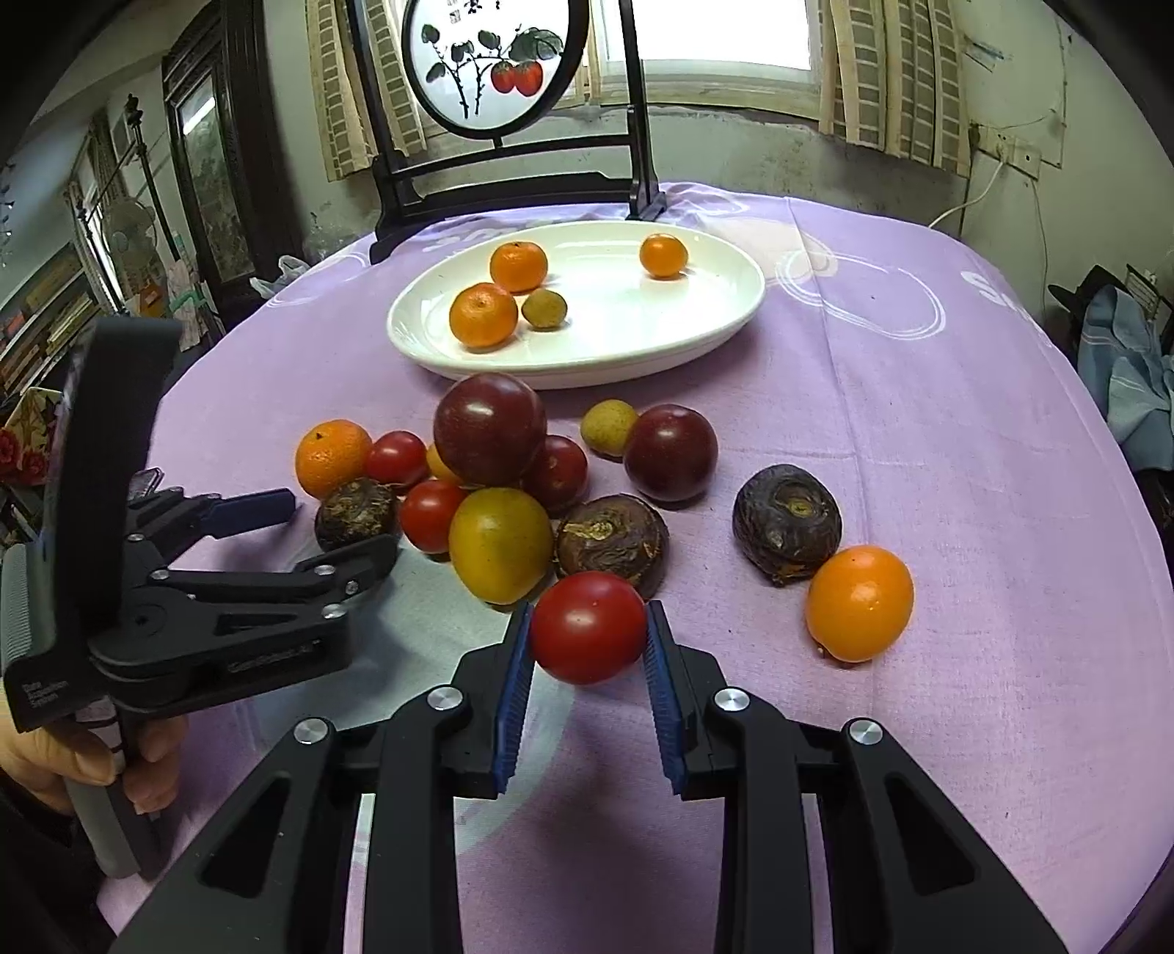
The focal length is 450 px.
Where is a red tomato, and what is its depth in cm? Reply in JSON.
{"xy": [588, 624], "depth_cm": 10.4}
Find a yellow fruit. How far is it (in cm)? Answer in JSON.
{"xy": [499, 534], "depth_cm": 14.8}
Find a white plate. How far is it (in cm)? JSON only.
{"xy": [629, 326], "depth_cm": 27.1}
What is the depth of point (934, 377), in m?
0.22
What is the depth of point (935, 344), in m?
0.23
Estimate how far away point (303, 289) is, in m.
0.44
